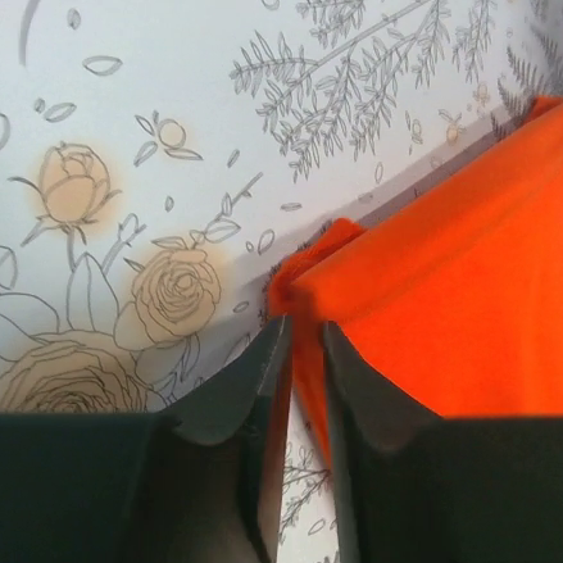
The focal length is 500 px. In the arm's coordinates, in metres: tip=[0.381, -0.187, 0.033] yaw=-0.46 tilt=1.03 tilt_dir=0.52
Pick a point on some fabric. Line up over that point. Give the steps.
Fabric: at (473, 299)
Where the gripper would land: (263, 320)
Error right in the image ≈ 0.106 m
Error up in the image ≈ -0.001 m
Image right, in the arm's axes = (cos(yaw), sin(yaw)) = (cos(-0.46), sin(-0.46)) = (0.896, -0.444)
Image up, in the arm's axes = (-sin(yaw), cos(yaw)) = (0.444, 0.896)
Move = error right × image right + error up × image up = 0.106 × (0.896, -0.444) + (-0.001) × (0.444, 0.896) = (0.095, -0.048) m
New position = tip + move = (0.381, -0.187) + (0.095, -0.048) = (0.476, -0.235) m
Distance to move = √(0.095² + (-0.048)²) = 0.106 m
Lined up to begin with (within 0.02 m)? 0.106 ≥ 0.02, so no
